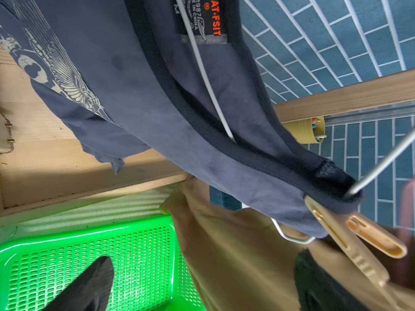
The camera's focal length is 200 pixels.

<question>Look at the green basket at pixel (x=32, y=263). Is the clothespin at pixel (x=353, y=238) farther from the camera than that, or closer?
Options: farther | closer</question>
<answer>closer</answer>
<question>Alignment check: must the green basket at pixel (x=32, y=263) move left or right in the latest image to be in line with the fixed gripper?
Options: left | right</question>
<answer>right</answer>
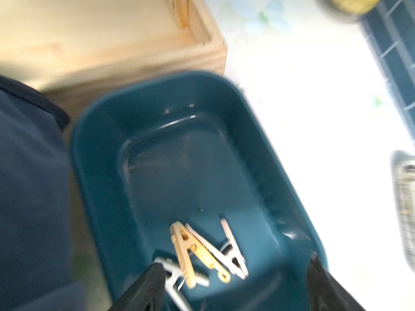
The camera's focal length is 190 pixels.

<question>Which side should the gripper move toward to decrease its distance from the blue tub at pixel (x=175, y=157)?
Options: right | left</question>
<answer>left</answer>
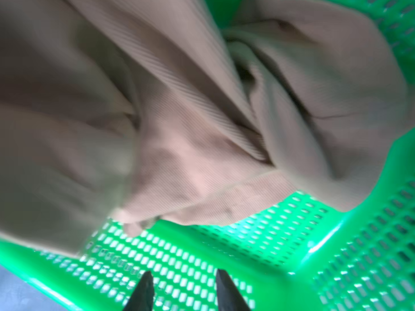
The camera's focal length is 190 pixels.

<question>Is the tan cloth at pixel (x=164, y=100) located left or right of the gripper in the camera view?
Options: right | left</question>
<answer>left</answer>
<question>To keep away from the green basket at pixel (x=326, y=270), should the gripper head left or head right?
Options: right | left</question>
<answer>left</answer>
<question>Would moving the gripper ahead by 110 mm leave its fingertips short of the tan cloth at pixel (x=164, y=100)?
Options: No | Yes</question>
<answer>No</answer>
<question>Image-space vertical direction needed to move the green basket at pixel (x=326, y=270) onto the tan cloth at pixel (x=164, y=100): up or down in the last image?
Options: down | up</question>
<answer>up</answer>
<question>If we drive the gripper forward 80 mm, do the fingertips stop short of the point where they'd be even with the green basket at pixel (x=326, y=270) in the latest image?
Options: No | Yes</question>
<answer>No</answer>
